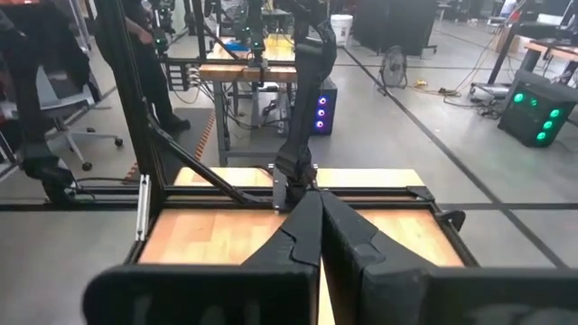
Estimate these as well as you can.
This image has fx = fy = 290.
Between pixel (3,182) and pixel (260,106), the one that comes first in depth is pixel (3,182).
Between pixel (489,213) and pixel (305,226), the one closer to the camera is pixel (305,226).
In this image, pixel (542,221) is behind pixel (355,250) by roughly 6.5 ft.
The distance between the camera and pixel (518,159) comes out to 9.1 ft.
